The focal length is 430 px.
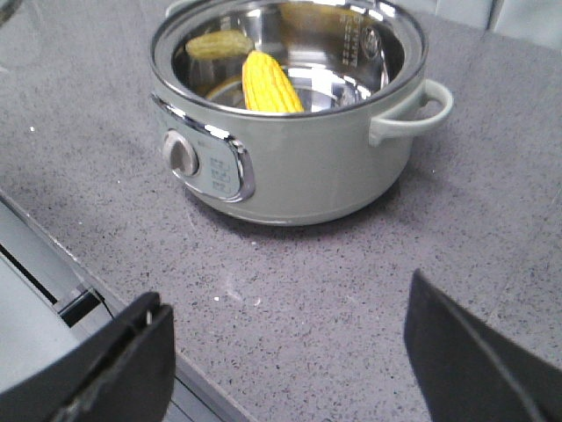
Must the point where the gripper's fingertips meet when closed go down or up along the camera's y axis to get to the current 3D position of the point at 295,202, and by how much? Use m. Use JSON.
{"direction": "up", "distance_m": 0.030}

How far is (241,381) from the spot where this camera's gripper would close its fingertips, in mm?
216

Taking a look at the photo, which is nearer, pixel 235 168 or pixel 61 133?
pixel 235 168

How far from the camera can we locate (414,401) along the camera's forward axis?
295 millimetres

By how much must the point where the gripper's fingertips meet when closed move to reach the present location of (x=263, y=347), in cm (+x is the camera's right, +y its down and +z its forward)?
(-1.4, 7.8, 20.7)

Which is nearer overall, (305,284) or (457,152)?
(305,284)

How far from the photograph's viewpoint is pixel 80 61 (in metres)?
0.632

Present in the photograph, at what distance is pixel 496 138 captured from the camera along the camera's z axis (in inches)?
19.13

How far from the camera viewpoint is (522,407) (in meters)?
0.063

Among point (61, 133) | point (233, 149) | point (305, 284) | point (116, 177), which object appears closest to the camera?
point (233, 149)

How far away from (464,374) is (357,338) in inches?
10.02

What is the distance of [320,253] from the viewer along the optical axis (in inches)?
15.04

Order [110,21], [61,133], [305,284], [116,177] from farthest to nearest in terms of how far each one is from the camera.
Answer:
[110,21], [61,133], [116,177], [305,284]

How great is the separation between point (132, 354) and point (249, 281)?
0.277 m

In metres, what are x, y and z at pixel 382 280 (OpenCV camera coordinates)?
(0.087, 0.066, 0.362)

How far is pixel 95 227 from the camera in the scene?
1.351 feet

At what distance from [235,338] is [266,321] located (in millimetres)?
27

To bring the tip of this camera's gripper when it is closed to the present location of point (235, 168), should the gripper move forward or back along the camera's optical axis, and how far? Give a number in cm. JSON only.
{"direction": "forward", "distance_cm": 21.1}

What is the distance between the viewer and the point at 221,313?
34.5 cm

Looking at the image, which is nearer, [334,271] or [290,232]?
[334,271]

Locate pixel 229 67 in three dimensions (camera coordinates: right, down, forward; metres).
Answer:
(-0.051, -0.139, 0.452)

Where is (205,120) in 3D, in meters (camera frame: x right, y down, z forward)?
(-0.054, -0.059, 0.321)

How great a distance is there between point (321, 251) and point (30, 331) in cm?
108.9

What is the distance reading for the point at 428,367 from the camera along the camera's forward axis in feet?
0.330

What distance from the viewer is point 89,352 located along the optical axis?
8.3 cm

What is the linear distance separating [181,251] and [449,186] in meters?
0.269

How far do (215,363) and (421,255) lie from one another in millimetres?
194
